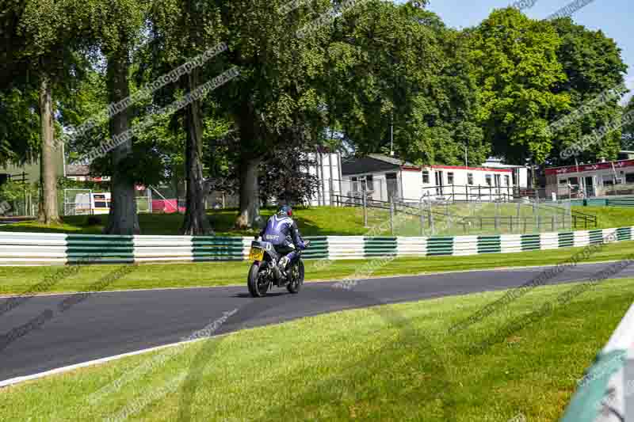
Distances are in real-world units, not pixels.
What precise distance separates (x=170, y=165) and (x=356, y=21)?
23.8m

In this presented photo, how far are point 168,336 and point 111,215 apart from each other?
19800 millimetres

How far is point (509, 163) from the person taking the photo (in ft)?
243

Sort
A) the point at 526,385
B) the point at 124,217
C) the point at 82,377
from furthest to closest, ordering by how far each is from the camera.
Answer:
the point at 124,217
the point at 82,377
the point at 526,385

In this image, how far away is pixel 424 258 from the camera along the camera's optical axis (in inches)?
1260

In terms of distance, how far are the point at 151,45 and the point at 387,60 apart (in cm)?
1189

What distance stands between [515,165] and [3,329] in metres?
65.8

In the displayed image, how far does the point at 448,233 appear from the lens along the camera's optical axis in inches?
1635

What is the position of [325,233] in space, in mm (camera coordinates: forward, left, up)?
(38875, -419, -1116)

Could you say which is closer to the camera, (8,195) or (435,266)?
(435,266)

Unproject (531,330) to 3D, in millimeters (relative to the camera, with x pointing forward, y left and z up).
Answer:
(6980, -1936, -1081)

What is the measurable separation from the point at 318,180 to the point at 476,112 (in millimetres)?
24675

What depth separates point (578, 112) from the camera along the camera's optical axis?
70000 mm

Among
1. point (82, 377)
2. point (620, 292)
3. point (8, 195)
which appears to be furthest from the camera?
point (8, 195)

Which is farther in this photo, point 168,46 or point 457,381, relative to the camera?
point 168,46

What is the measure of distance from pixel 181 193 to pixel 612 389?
2471 inches

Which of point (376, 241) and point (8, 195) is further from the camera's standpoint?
point (8, 195)

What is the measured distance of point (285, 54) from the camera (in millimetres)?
25234

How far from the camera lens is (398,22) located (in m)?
31.0

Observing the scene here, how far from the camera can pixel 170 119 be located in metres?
33.5

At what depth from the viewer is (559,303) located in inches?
358

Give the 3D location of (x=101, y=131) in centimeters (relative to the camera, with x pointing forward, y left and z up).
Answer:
(4853, 1356, 503)

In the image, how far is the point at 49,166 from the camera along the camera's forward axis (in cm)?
3300
